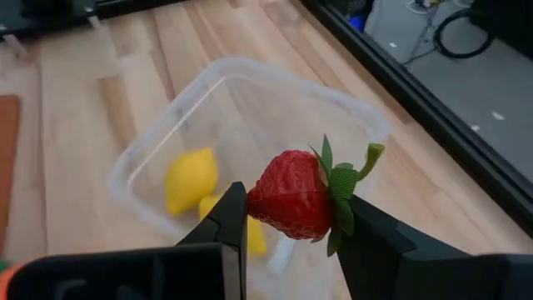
After trading the spots of the lemon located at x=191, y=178 and the red strawberry located at x=289, y=203, which way would the lemon have moved in the picture, right or left?
Answer:
right
Sweeping a vertical line from the image's left edge toward its right, would it reach the lemon before the red strawberry located at x=289, y=203?
Answer:
yes
Someone says the red strawberry located at x=289, y=203 is nearer to the camera than the lemon. Are they right?
Answer:
yes
A time-of-flight sensor at the camera times light round trips. Which gives the longer round trip: the red strawberry located at x=289, y=203 or the lemon?
Answer:
the lemon
